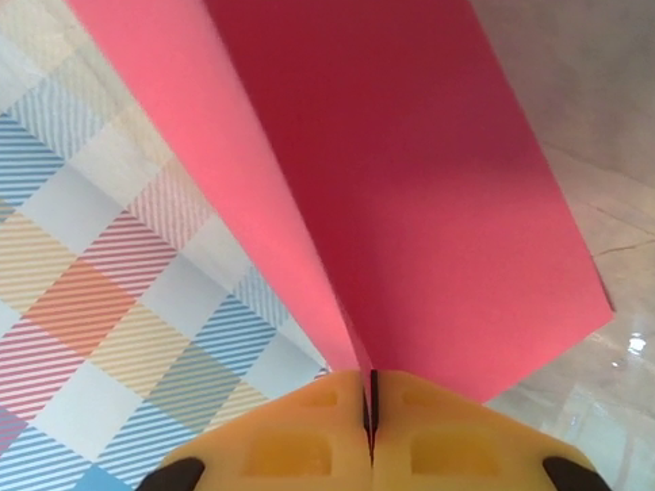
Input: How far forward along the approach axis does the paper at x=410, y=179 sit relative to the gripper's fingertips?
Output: About 1.0 centimetres.
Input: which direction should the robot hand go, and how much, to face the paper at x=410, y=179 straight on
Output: Correction is 0.6 centimetres to the right and 3.7 centimetres up.
